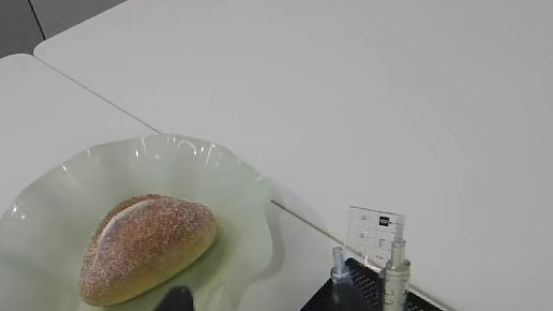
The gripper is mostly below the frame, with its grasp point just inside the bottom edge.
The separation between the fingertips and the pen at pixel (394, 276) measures 14.4 cm.
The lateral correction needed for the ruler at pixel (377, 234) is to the right.
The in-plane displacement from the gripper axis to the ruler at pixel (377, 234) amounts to 6.6 cm right and 6.3 cm down.
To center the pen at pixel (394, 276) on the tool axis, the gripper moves 6.7 cm right and 6.8 cm down.
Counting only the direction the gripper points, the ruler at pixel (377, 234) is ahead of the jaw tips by 14.0 cm.
